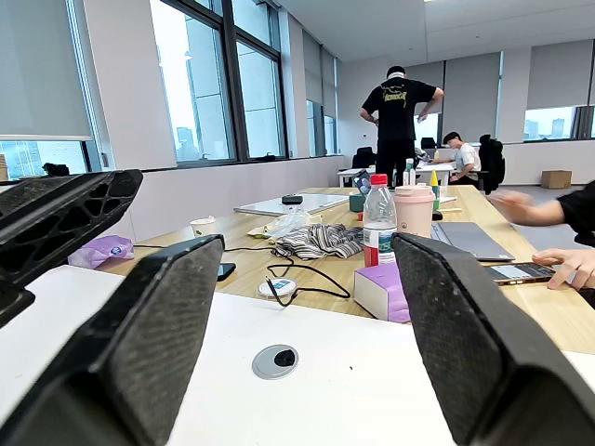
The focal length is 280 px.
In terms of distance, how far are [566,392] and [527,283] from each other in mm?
613

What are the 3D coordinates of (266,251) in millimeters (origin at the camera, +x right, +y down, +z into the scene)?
(-102, 52, 799)

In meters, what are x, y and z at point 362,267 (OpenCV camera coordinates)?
(0.140, 0.080, 0.658)

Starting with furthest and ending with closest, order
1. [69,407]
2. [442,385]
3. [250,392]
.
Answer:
[250,392] → [442,385] → [69,407]

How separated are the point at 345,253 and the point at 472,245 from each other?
334mm

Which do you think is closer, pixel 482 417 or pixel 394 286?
pixel 482 417

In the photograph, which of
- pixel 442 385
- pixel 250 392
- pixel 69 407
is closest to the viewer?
pixel 69 407

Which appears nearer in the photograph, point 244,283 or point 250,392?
point 250,392

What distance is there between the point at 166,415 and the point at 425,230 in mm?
625

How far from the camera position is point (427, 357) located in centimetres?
7.7

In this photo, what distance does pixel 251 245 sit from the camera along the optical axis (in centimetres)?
87.1

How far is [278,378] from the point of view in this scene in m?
0.35

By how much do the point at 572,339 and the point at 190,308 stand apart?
504 mm

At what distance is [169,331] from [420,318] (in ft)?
0.22

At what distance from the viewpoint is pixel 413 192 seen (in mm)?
602

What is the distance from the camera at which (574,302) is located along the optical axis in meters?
0.45

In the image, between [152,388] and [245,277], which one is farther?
[245,277]

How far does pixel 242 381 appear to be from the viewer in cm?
34.8

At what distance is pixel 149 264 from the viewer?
6.8 centimetres

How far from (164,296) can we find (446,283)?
65 millimetres

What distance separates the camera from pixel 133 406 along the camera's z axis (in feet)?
0.19

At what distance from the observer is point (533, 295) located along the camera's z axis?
0.48 meters

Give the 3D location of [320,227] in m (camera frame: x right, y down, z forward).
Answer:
(0.054, -0.018, 0.845)
